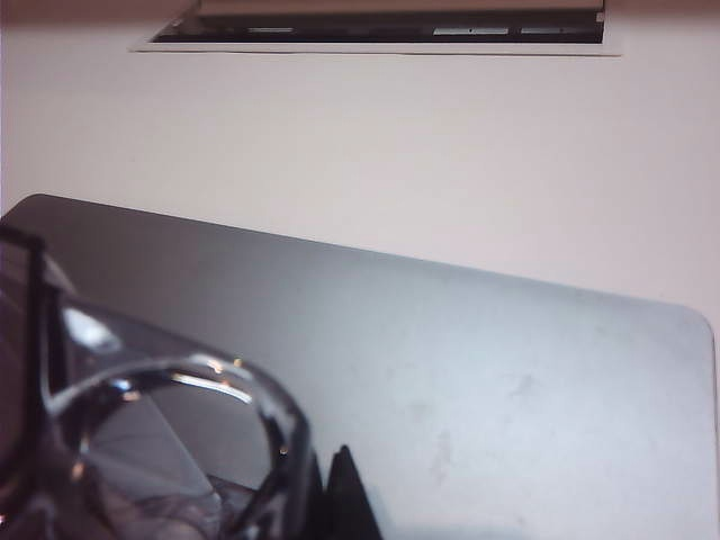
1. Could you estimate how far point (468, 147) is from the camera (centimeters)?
around 28.2 cm
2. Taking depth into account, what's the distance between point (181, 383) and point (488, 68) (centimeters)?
around 27.4 cm
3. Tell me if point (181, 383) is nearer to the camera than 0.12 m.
no
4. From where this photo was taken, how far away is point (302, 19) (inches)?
around 17.3 in
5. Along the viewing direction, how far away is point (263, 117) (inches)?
around 13.3 in
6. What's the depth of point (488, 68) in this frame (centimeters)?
around 33.7 cm
